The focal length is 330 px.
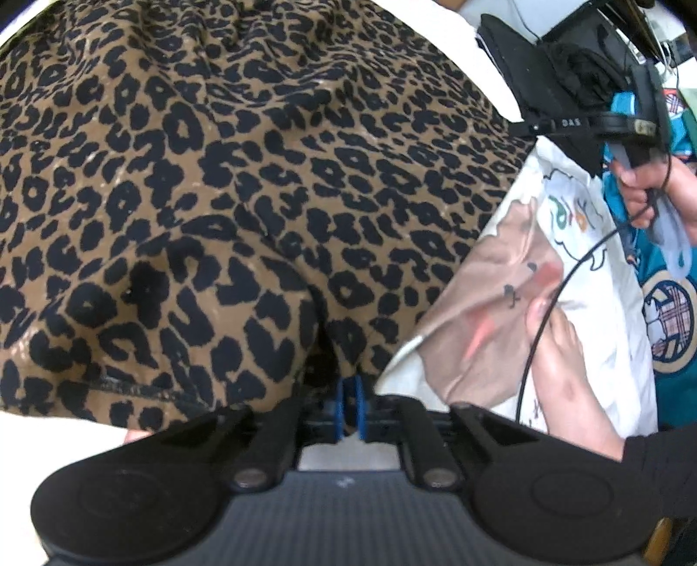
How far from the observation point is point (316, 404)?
106 millimetres

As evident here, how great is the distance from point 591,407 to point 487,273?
0.573ft

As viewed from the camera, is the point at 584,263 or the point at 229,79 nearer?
the point at 229,79

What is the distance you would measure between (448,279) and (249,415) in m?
0.16

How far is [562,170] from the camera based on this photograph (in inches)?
13.67

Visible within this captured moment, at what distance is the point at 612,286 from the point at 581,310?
10.5 centimetres

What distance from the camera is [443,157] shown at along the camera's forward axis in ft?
0.80

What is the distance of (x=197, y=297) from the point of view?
0.456 feet

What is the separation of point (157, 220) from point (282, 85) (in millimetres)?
132

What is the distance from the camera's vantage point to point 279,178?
17.6 cm

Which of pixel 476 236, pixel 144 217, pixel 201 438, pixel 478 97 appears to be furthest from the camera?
pixel 478 97

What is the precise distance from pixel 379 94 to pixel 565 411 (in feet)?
1.08

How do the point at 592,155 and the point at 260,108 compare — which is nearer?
the point at 260,108

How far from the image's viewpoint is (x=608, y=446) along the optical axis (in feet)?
0.70

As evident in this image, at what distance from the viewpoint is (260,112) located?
0.18 metres

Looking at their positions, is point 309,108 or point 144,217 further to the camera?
point 309,108

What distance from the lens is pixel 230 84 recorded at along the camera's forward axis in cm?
18.0

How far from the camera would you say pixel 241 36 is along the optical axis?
18.6cm

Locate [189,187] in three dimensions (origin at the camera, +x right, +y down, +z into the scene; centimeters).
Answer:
(-8.5, -5.9, 14.9)

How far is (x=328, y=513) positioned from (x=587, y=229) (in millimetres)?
443

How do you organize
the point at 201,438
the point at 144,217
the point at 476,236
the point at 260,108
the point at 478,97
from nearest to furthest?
the point at 201,438, the point at 144,217, the point at 260,108, the point at 476,236, the point at 478,97

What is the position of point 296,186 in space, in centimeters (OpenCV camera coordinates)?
(-3.2, -6.6, 18.1)

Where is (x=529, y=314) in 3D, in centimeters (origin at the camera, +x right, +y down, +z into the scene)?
(16.5, 1.2, 27.3)
